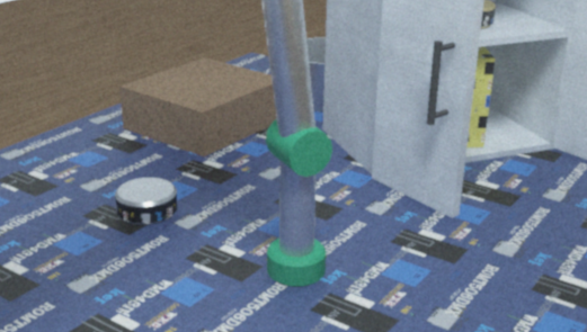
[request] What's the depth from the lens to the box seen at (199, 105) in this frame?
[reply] 1.29 m
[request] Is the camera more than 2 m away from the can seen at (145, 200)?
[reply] Nope
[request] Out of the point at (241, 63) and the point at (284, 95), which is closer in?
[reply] The point at (284, 95)
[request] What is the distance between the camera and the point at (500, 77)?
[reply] 1.45 m
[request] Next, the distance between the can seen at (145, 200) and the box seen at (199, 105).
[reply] 0.26 m
